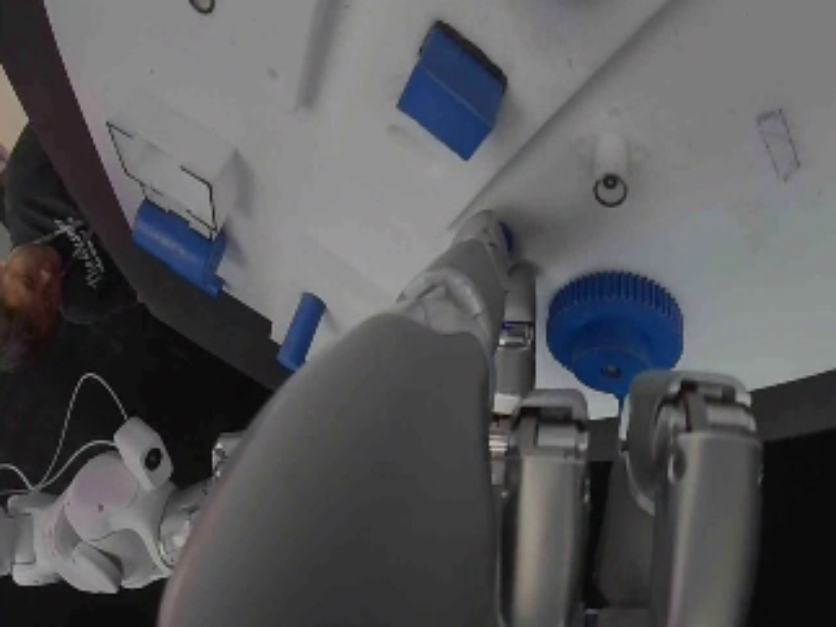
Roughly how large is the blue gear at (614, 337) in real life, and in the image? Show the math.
True size ≈ 4.6 cm
Edges: (614, 273), (614, 395)
Size in the image = 395 - 273 = 122 px
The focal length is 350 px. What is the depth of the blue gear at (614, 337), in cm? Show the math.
Distance = focal length * true size / size in the image = 350 * 4.6 / 122 = 13.2 cm
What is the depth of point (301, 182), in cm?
14.9
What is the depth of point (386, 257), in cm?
16.8
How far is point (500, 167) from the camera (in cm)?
9.8
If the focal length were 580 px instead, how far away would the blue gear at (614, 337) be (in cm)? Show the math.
Distance = focal length * true size / size in the image = 580 * 4.6 / 122 = 21.9 cm
